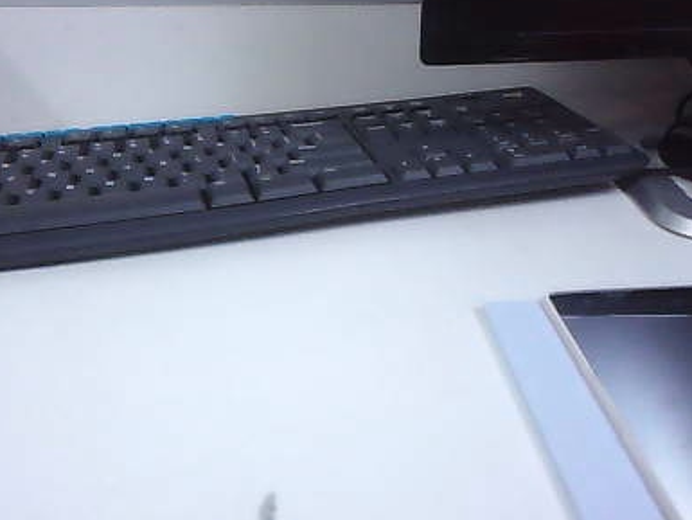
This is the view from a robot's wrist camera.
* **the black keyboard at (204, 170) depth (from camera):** 0.424 metres.
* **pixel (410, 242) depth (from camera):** 0.412 metres.
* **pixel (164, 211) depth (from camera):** 0.395 metres.
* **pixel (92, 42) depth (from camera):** 0.524 metres.
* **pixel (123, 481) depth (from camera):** 0.266 metres.
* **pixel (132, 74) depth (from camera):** 0.537 metres.
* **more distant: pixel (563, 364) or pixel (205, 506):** Pixel (563, 364).
